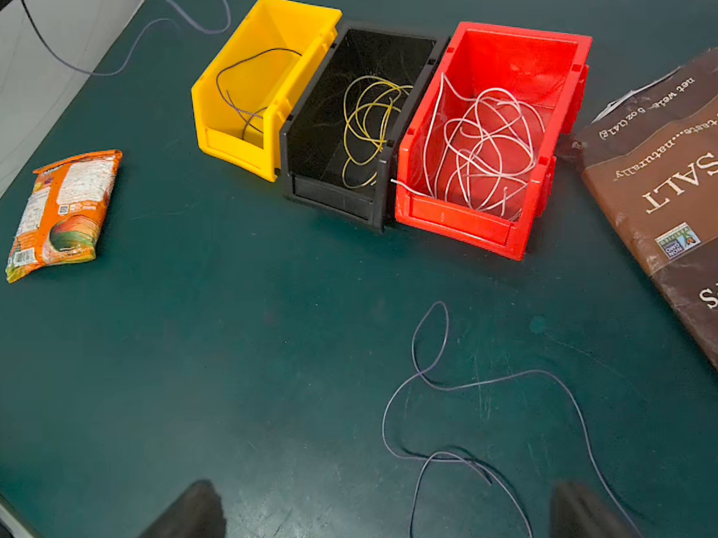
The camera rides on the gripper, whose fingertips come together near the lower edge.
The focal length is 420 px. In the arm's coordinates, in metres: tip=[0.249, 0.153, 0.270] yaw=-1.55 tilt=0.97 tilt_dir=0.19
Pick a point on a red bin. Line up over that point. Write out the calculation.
Red bin: at (459, 225)
Where the gripper would land: (466, 505)
Gap right in the picture ≈ 0.014 m
Gap up in the picture ≈ 0.209 m
Picture right, in the arm's axes = (cos(yaw), sin(yaw)) = (cos(-1.55), sin(-1.55)) = (0.021, -1.000)
Picture up, in the arm's axes = (-sin(yaw), cos(yaw)) = (1.000, 0.021)
Move = gap right · picture right + gap up · picture up = 0.014 · (0.021, -1.000) + 0.209 · (1.000, 0.021) = (0.209, -0.010) m
Target = tip + move = (0.249, 0.153) + (0.209, -0.010) = (0.458, 0.143) m
Distance to move = √(0.209² + (-0.010)²) = 0.209 m
Lined up before moving (within 0.02 m)? 0.209 ≥ 0.02, so no
